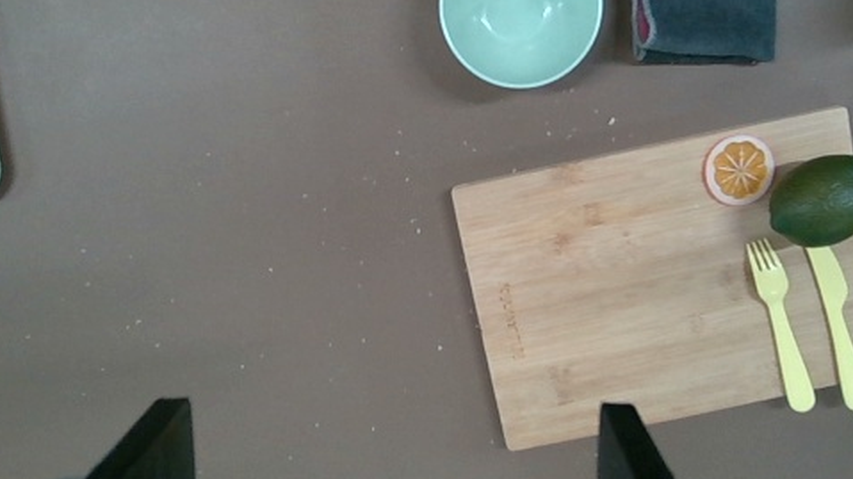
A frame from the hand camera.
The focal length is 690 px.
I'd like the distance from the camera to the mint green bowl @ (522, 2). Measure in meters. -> Approximately 0.544 meters
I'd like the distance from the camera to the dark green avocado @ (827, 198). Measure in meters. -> Approximately 0.504 meters
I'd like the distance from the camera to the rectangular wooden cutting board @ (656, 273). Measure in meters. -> Approximately 0.574 meters
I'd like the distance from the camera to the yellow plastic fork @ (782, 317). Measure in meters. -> Approximately 0.575 meters
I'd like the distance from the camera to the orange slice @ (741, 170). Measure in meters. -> Approximately 0.557 meters
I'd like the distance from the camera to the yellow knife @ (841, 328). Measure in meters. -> Approximately 0.577 meters
